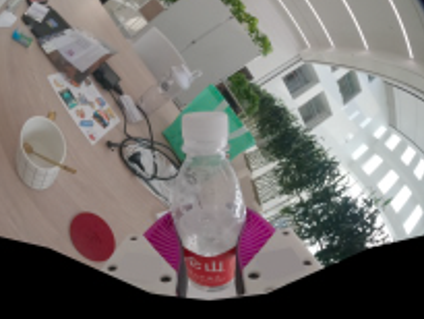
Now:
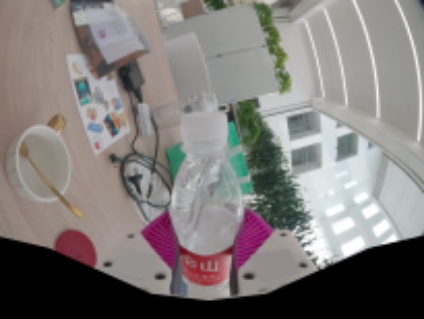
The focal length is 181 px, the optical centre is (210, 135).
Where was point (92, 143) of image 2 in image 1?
[87, 136]
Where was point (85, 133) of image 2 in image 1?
[79, 129]
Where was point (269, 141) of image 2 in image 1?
[273, 106]
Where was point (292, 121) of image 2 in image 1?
[289, 80]
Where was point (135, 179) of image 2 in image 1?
[135, 157]
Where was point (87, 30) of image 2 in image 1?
[57, 53]
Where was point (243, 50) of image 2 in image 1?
[213, 29]
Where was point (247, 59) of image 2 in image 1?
[220, 35]
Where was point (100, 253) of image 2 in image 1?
[117, 234]
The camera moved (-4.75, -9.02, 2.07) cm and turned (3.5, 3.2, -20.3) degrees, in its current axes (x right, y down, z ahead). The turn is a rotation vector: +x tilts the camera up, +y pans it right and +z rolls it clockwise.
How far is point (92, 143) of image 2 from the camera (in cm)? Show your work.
Match in image 1: (87, 136)
Lens distortion: too large to triangulate
Depth by eye: about 28.9 cm
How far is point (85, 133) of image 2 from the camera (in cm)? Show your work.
Match in image 1: (79, 129)
Lens distortion: too large to triangulate
Depth by eye: about 27.6 cm
